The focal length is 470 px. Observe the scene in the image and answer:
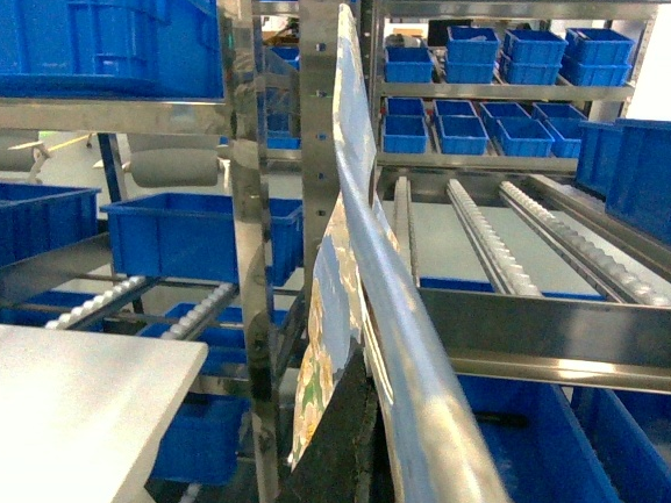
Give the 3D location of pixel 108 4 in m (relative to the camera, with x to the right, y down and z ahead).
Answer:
(-0.242, -0.265, 0.496)

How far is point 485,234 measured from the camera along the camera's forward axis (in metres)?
0.836

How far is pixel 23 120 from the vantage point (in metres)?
0.531

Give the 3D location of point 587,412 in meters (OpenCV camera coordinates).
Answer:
(0.547, 0.351, 1.011)

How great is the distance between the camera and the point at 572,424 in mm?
891

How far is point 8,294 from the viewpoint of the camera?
102.3 centimetres

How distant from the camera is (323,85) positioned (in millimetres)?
513

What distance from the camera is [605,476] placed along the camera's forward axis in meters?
0.776

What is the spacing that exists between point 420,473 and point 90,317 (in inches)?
39.30

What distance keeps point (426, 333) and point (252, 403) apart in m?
0.707

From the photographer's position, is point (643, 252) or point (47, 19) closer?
point (47, 19)

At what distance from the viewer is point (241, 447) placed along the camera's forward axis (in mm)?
1023

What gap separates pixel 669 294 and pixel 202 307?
79.5 centimetres

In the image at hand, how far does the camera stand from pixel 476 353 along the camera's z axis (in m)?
0.511

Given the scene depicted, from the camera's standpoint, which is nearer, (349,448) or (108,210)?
(349,448)

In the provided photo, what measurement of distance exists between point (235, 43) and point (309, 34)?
0.078m

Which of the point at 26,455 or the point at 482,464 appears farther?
the point at 26,455

